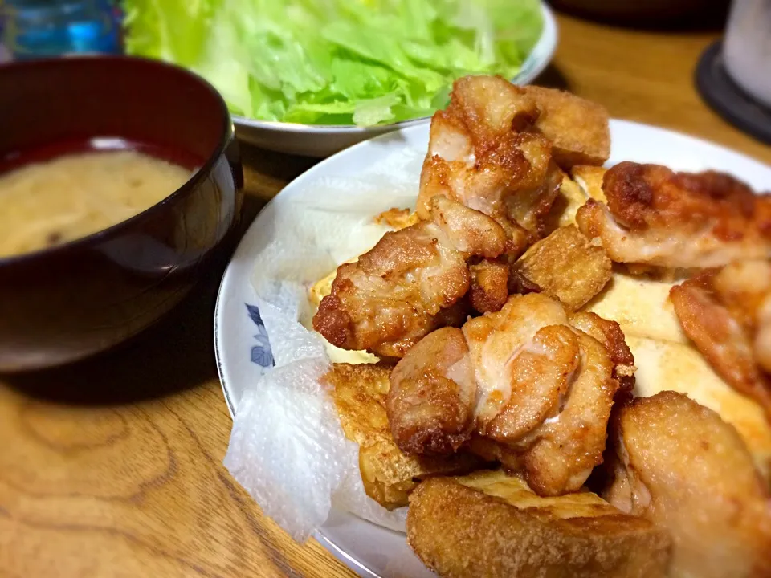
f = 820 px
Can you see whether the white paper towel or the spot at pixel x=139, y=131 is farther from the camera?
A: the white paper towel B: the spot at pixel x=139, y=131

B

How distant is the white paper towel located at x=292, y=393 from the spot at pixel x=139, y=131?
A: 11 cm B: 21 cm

B

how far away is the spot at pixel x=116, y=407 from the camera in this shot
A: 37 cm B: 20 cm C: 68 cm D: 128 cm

A

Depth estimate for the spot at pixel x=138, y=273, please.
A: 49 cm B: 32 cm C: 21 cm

B

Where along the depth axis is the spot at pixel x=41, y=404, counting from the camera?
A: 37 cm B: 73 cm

A

